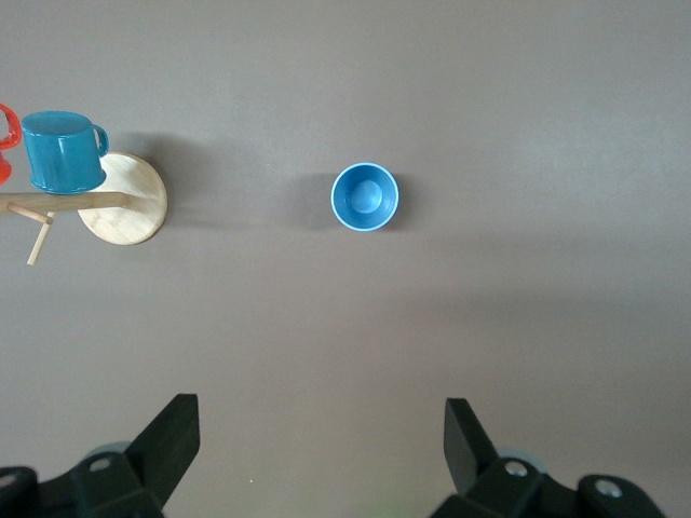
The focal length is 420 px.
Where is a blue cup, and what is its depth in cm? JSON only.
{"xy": [66, 146], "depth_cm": 43.9}
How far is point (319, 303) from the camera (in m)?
0.62
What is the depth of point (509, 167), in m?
0.57
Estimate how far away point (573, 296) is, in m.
0.60
